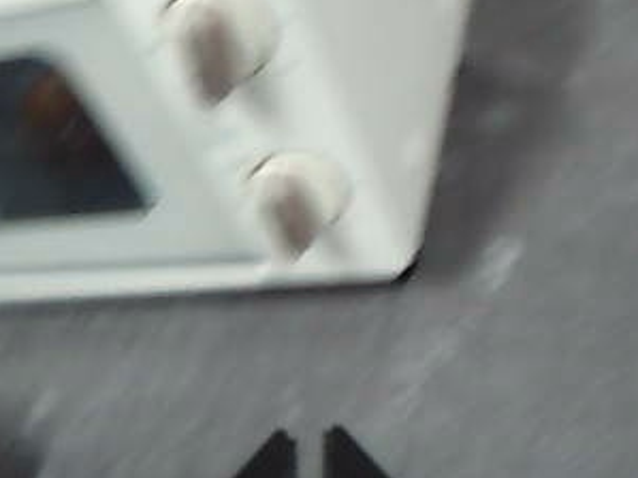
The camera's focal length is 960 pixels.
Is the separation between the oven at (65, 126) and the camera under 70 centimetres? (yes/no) Yes.
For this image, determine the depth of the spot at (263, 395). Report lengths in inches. 15.9 inches.
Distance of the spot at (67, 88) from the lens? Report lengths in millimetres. 359 millimetres.
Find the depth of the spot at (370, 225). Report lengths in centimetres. 37.4 centimetres.
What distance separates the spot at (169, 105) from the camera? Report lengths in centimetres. 34.9 centimetres.
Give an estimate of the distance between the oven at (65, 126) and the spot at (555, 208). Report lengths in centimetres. 21.4 centimetres.
